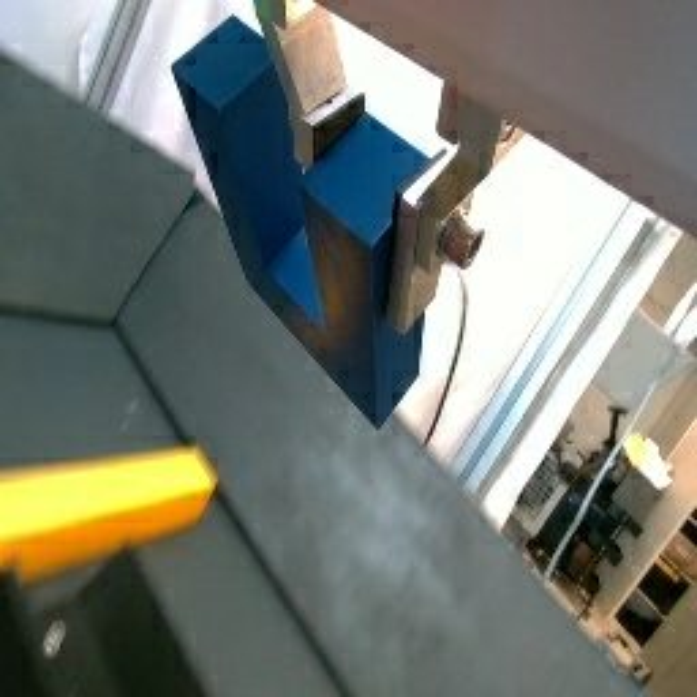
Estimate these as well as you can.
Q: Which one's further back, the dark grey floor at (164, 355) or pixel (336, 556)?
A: the dark grey floor at (164, 355)
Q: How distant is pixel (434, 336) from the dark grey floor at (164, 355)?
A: roughly 13.9 inches
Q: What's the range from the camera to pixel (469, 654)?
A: roughly 15.8 inches
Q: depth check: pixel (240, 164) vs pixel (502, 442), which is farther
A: pixel (502, 442)
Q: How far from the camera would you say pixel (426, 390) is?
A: roughly 22.7 inches
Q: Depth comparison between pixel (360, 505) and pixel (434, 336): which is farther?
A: pixel (434, 336)
